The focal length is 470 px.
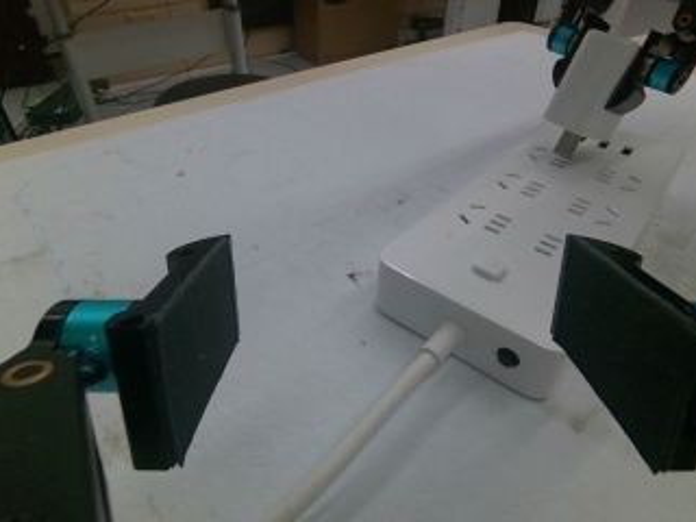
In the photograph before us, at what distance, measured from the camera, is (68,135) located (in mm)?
366

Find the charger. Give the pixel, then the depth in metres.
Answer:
[590,85], 0.242 metres

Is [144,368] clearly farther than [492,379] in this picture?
No

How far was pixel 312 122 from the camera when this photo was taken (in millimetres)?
384

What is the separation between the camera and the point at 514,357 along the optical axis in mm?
178

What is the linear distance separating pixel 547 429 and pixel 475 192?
123 millimetres

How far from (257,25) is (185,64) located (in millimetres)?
462

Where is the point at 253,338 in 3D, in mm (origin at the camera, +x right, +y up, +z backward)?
(-42, -34, -209)

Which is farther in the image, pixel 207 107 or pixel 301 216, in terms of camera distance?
pixel 207 107

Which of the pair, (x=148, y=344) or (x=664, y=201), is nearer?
(x=148, y=344)

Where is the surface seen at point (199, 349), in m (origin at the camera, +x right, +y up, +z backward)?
(-0.026, -0.016, -0.084)

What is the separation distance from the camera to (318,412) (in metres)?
0.180

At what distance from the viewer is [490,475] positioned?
16.1 centimetres

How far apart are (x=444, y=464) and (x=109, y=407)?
12.7 centimetres

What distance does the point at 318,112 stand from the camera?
15.84 inches

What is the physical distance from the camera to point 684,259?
252 millimetres

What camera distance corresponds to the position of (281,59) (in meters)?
2.573

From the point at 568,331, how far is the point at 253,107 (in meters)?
0.360
